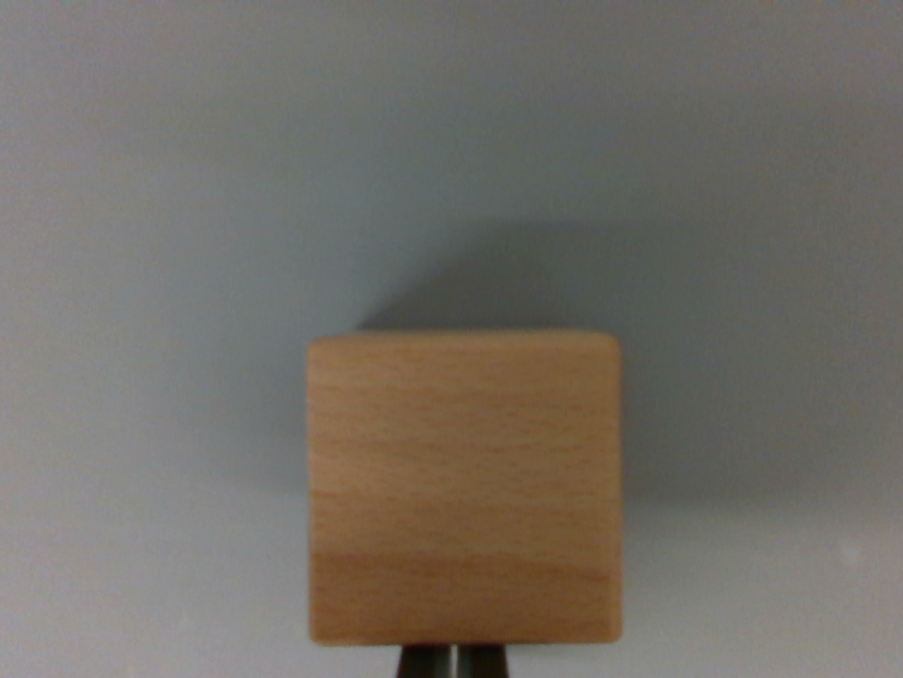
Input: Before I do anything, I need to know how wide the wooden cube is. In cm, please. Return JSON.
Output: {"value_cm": 4.2}
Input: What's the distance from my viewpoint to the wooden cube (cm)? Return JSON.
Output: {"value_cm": 11.7}
